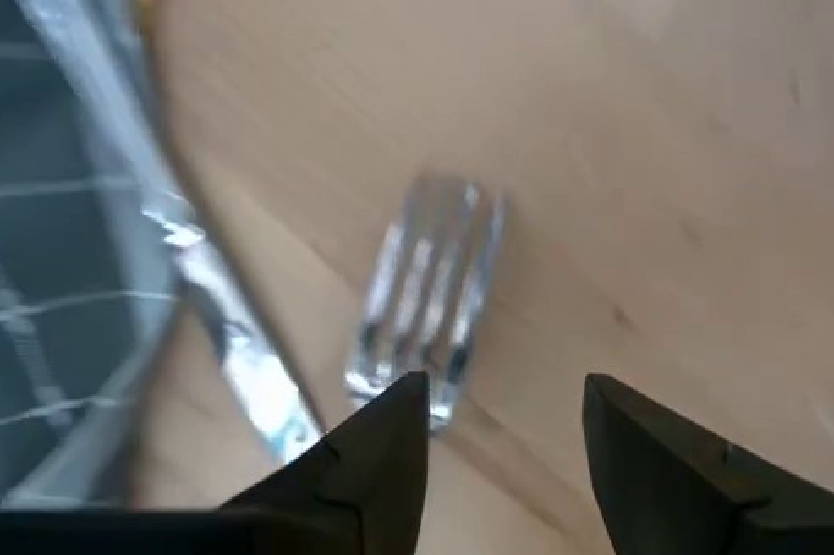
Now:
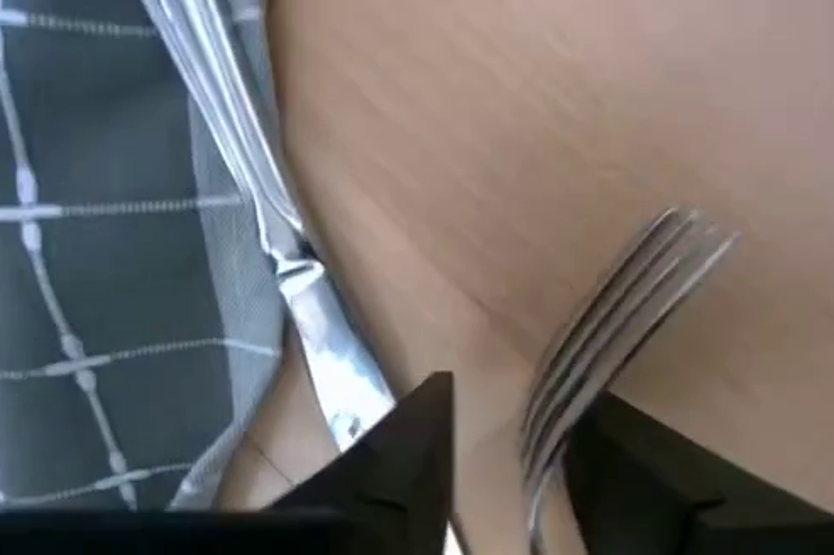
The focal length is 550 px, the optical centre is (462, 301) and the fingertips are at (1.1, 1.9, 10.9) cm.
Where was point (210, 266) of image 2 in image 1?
[108, 233]
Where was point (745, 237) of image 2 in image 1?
[505, 198]
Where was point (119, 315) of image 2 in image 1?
[41, 273]
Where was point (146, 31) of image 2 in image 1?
[38, 49]
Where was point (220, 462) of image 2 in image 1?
[138, 390]
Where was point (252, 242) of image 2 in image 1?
[143, 214]
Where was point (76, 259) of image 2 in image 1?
[3, 229]
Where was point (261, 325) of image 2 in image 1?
[156, 278]
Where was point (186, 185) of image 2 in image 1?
[82, 171]
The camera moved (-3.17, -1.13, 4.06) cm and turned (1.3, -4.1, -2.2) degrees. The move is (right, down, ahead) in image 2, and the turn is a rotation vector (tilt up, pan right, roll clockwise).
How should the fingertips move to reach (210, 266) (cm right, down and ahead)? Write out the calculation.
Match in image 1: (108, 233)
Lens distortion: small
Corrected for the turn = (108, 233) rotated by (-1.3, 4.1, 2.2) degrees = (165, 236)
Disparity in x = 165 - 210 = -45 px
Pixels from centre = 165 - 462 = -297 px
Depth = (focal length * move right - pixels from centre * move ahead) / disparity = (550 * (-3.17) - (-297) * 4.06) / (-45) = (-1743.5 - (-1205.82)) / (-45) = -537.68 / (-45) = 11.9 cm
Right of the camera = (x - centre x) * depth / focal length = (210 - 462) * 11.9 / 550 = -5.5 cm
Down from the camera = (y - centre y) * depth / focal length = (266 - 301) * 11.9 / 550 = -0.8 cm
From the fingertips = (right, down, depth) - fingertips = (-5.5, -0.8, 11.9) - (1.1, 1.9, 10.9) = (-6.6, -2.7, 1.0) cm
Would the fingertips close on that exact spot? no
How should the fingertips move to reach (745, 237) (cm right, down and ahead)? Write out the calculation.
Match in image 1: (505, 198)
Lens distortion: small
Corrected for the turn = (505, 198) rotated by (-1.3, 4.1, 2.2) degrees = (548, 213)
Disparity in x = 548 - 745 = -197 px
Pixels from centre = 548 - 462 = 86 px
Depth = (focal length * move right - pixels from centre * move ahead) / disparity = (550 * (-3.17) - 86 * 4.06) / (-197) = (-1743.5 - 349.16) / (-197) = -2092.66 / (-197) = 10.6 cm
Right of the camera = (x - centre x) * depth / focal length = (745 - 462) * 10.6 / 550 = 5.5 cm
Down from the camera = (y - centre y) * depth / focal length = (237 - 301) * 10.6 / 550 = -1.2 cm
From the fingertips = (right, down, depth) - fingertips = (5.5, -1.2, 10.6) - (1.1, 1.9, 10.9) = (4.4, -3.1, -0.3) cm
Would the fingertips close on that exact spot? no
